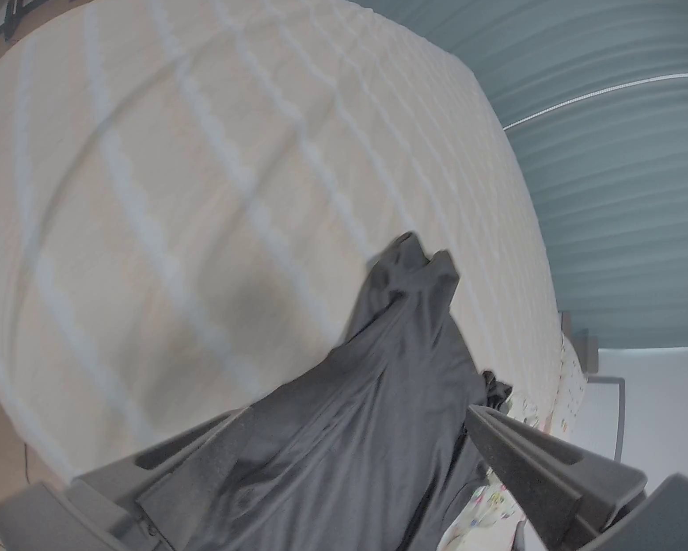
Give the depth of the spot at column 393, row 313 relative to the camera.
[a] 8.4 in [b] 26.7 in [c] 15.0 in
Answer: a
The spot at column 190, row 204 vs the spot at column 501, row 281: is the first one farther from the camera?
[a] Yes [b] No
Answer: b
The spot at column 424, row 101 is how far from the spot at column 526, row 172?
[a] 72.5 in [b] 45.7 in
Answer: b
Estimate how far from the lens the spot at column 317, row 101 is.
[a] 2.1 in [b] 4.2 in [c] 8.3 in [d] 1.0 in
Answer: c
